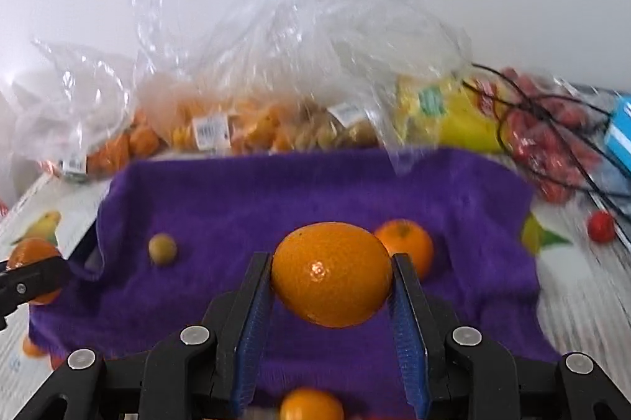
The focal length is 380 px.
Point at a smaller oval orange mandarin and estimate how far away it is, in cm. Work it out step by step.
Position in the image: (331, 272)
Endpoints: (271, 275), (391, 275)
Span in the image = 391 - 271 = 120 px
Physical span ≈ 3.4 cm
Distance from the camera = focal length × physical span / span in the image = 380 × 3.4 / 120 = 10.8 cm
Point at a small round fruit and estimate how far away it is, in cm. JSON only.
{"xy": [311, 415], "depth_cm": 16.2}
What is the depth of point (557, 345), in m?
0.192
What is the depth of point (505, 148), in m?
0.314
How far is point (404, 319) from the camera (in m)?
0.089
